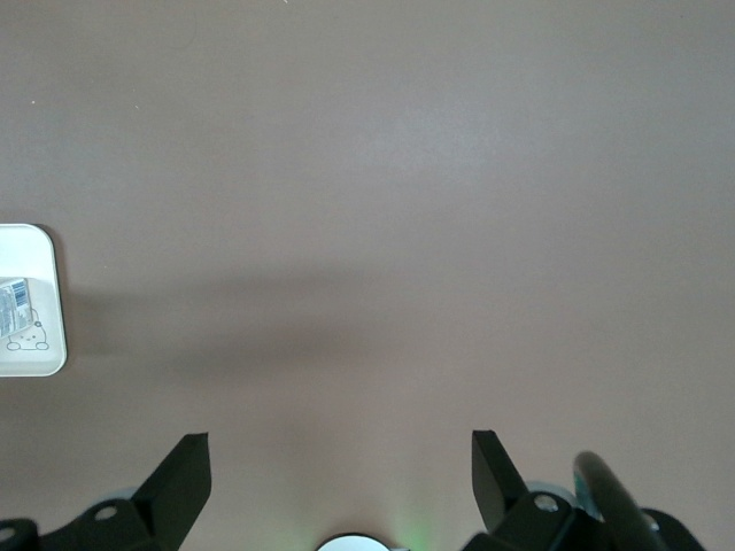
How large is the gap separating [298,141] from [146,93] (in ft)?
0.689

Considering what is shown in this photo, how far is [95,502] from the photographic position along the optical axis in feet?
2.282

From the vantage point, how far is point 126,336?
0.646m

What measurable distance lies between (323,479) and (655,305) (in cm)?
56.0

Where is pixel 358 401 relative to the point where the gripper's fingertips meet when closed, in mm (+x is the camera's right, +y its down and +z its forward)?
(-6, 126, 501)

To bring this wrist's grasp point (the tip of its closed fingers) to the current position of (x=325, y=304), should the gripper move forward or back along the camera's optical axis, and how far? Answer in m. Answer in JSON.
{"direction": "forward", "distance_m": 0.474}

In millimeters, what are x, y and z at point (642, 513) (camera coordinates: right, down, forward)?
(61, 53, 98)

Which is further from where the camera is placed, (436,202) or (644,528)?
(436,202)

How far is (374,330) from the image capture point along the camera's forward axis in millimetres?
645

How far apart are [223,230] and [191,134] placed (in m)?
0.133

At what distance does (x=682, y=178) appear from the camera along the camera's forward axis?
1.990 feet

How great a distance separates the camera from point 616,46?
1.889 feet

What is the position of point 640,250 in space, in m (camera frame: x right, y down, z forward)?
(0.382, -0.038, 0.624)

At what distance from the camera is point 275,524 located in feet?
2.307

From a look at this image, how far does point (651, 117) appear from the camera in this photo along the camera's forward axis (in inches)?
23.30

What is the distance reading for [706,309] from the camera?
25.20 inches

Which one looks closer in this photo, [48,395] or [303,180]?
[303,180]

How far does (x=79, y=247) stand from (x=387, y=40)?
0.510 meters

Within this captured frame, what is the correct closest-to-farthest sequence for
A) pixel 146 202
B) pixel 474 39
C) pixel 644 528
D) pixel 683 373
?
pixel 644 528 → pixel 474 39 → pixel 146 202 → pixel 683 373

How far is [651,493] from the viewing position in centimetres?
69.4

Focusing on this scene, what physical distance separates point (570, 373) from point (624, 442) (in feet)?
0.483

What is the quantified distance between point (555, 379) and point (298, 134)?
51.1 cm

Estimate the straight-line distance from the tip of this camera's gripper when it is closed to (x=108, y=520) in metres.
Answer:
0.080

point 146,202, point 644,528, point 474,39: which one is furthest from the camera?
point 146,202

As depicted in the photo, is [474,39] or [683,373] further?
[683,373]

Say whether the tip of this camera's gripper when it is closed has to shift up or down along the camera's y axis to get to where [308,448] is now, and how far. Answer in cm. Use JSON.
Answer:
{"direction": "down", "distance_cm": 20.2}

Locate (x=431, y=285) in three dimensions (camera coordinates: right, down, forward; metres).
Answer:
(0.086, 0.011, 0.633)
